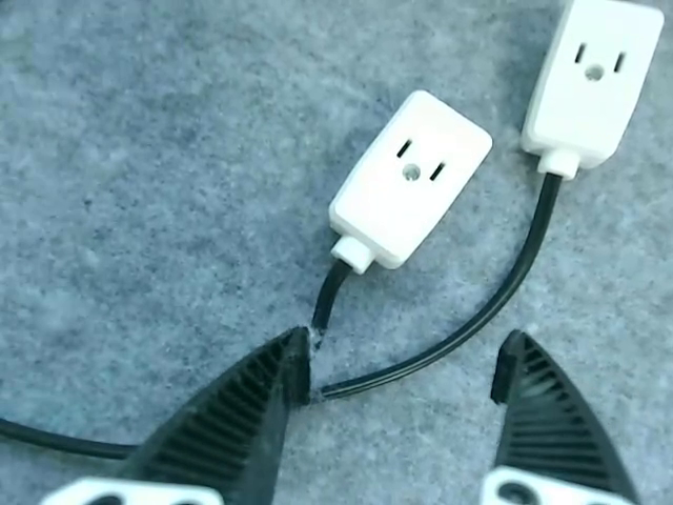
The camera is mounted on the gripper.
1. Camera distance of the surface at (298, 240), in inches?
around 6.1in
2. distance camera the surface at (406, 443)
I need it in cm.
around 14.6cm
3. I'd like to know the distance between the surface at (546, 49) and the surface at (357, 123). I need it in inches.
around 3.1in
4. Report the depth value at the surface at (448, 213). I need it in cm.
around 16.1cm
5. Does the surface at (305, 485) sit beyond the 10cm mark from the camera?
yes
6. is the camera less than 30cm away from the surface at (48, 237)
yes
